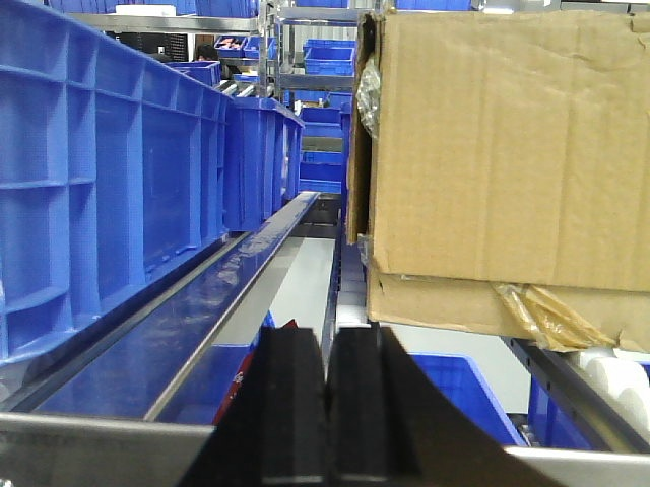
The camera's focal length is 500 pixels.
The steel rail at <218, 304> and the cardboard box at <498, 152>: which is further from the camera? the steel rail
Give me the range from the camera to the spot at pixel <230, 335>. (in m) 0.327m
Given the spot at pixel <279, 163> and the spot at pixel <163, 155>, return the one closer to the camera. the spot at pixel <163, 155>
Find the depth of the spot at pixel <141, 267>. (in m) 0.347m
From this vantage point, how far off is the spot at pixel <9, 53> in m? 0.209m
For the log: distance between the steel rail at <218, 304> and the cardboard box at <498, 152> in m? 0.203m
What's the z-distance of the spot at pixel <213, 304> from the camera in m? 0.341m
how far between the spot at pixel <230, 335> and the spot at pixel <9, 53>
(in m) 0.197m
